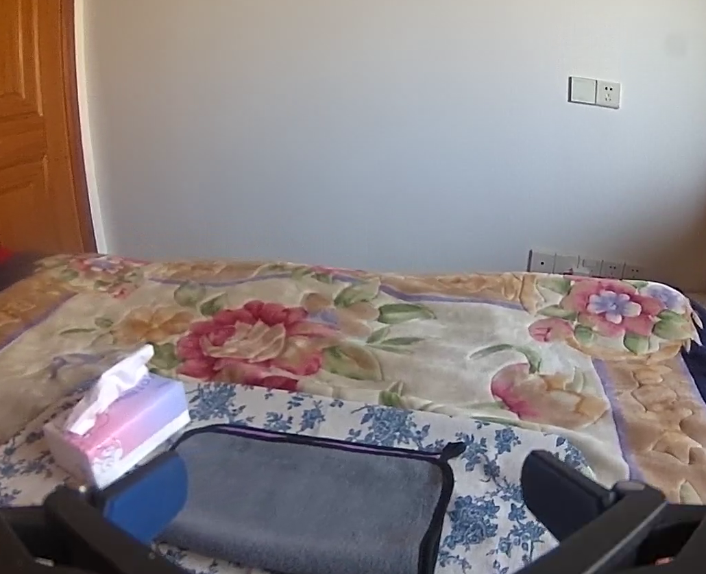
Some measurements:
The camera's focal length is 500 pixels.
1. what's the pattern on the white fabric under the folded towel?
blue flowers
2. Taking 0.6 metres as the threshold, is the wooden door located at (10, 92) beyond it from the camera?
Yes.
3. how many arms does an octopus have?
eight
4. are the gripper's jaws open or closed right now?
wide open
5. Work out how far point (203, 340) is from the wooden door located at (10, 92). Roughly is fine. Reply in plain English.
Estimated: 1.4 metres.
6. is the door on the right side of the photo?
no, the door is on the left side.
